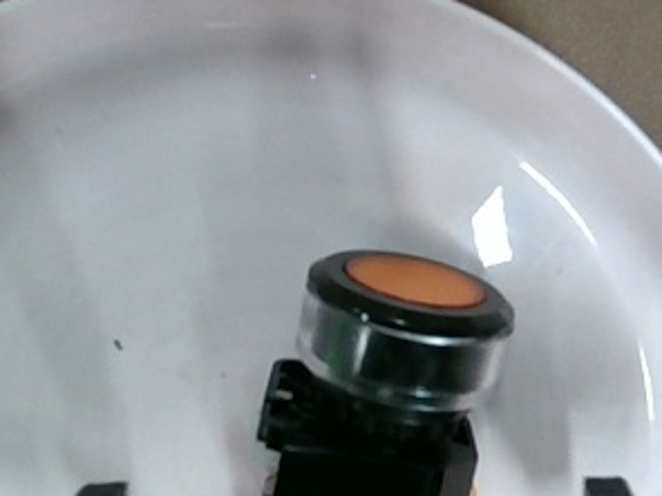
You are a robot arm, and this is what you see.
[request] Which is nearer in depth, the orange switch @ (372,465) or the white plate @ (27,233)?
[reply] Looks like the orange switch.
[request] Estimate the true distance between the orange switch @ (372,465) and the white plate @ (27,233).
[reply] 75 millimetres or so.
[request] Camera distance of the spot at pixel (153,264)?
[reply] About 162 millimetres from the camera.
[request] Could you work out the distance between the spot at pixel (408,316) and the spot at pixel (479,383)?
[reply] That's roughly 17 millimetres.
